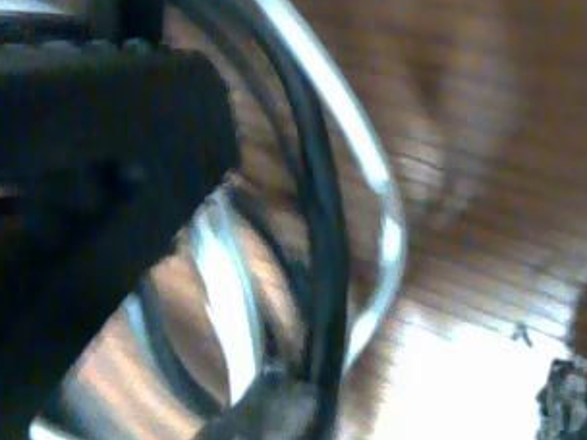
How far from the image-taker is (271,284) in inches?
5.18

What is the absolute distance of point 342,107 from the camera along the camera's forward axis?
106 millimetres

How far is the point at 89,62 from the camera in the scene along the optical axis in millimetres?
79

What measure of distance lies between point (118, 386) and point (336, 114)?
0.118m

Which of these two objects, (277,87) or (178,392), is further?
(178,392)

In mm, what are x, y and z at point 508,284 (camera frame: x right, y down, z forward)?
(35, 11, 98)

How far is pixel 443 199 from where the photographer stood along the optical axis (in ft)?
0.333

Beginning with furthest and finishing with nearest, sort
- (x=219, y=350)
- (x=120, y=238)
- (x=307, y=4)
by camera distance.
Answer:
(x=219, y=350) → (x=307, y=4) → (x=120, y=238)

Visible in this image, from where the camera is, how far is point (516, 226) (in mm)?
94

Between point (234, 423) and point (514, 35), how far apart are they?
0.216 feet

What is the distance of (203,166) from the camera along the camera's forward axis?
0.094 m

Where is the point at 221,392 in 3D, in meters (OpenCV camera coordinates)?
(-0.016, 0.041, 0.154)

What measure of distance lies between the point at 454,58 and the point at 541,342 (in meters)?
0.047

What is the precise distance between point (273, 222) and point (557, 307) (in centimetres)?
5.7

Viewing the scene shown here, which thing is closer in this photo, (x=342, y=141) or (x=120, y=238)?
(x=120, y=238)

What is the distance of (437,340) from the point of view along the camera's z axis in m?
0.111

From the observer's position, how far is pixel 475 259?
0.101 metres

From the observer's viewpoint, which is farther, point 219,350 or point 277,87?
point 219,350

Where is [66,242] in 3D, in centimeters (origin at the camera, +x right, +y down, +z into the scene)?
(-2.7, 0.3, 8.1)

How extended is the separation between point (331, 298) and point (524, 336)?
0.036 metres

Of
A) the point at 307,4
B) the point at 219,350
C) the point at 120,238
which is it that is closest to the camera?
the point at 120,238

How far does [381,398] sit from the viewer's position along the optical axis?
124mm
